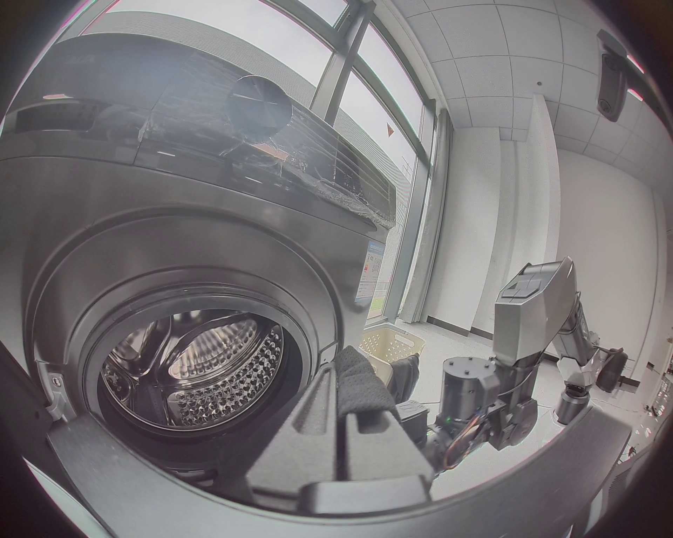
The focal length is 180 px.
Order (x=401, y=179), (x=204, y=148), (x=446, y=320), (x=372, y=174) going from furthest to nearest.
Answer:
(x=446, y=320), (x=401, y=179), (x=372, y=174), (x=204, y=148)

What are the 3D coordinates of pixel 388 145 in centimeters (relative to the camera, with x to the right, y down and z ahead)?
(45.4, -107.4, 135.9)

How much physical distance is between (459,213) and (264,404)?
2.44 meters

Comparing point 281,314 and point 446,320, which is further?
point 446,320

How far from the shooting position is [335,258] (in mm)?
252

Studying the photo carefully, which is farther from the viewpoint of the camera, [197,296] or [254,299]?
[254,299]

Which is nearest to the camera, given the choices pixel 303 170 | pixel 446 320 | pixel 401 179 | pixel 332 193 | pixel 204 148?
pixel 204 148

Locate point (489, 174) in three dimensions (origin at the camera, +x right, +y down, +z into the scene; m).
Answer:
(1.853, -1.145, 1.641)

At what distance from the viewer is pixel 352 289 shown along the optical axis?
0.992 ft

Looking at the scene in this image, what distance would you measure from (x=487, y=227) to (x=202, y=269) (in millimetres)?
2477

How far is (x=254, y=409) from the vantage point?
0.936ft

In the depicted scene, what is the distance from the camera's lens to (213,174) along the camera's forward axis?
0.12 metres

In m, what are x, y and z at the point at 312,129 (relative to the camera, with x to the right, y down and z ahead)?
(-0.028, -0.157, 0.173)

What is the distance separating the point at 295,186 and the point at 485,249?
234.4 cm

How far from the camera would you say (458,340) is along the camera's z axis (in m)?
1.70

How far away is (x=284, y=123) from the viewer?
143mm

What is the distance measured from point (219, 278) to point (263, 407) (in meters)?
0.30

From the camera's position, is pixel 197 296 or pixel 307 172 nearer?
pixel 197 296

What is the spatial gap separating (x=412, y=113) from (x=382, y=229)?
2.10 m

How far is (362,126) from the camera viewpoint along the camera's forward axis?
1075 mm

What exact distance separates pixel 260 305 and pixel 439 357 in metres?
1.64

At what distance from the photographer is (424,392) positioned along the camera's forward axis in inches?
34.09

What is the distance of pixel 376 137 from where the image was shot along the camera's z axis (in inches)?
47.96
